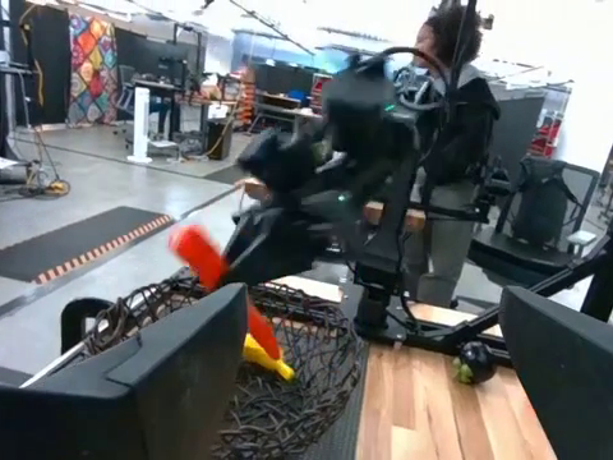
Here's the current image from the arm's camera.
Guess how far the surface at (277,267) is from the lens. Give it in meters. About 0.36m
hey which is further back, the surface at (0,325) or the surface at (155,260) The surface at (155,260)
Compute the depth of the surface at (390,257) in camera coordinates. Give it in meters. About 0.67m
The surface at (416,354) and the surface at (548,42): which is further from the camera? The surface at (548,42)
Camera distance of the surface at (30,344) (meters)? About 1.90m
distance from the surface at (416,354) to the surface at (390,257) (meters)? About 0.18m
